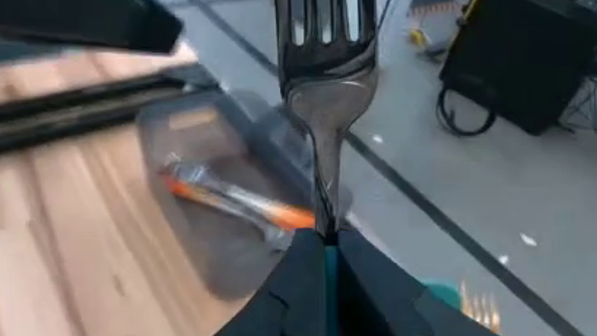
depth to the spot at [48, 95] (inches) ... 21.9
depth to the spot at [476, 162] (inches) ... 81.9
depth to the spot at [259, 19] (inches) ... 109.7
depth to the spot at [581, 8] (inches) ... 82.8
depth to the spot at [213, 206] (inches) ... 19.1
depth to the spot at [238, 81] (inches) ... 88.8
